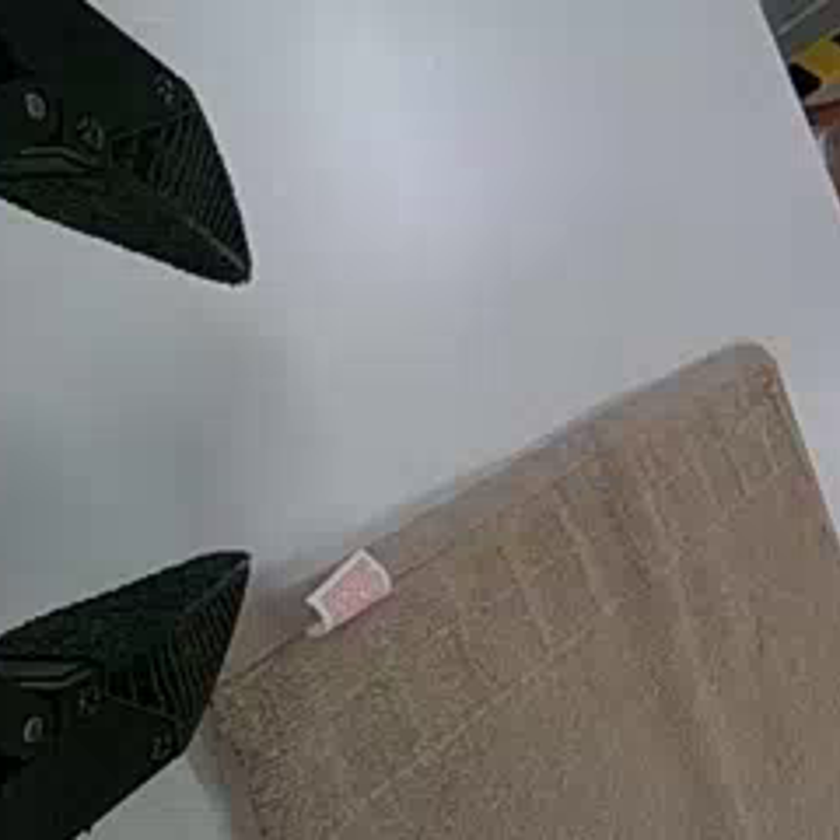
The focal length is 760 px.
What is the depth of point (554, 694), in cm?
29.0
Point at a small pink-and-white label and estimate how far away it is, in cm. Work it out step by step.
Location: (351, 589)
Opposite edges: (315, 611), (382, 567)
Size in pixels = sqrt((382 - 315)**2 + (611 - 567)**2) = 80 px
Actual size ~ 2.5 cm
Distance = focal length * actual size / size in pixels = 760 * 2.5 / 80 = 23.8 cm
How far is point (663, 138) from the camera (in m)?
0.42
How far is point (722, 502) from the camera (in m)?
0.37
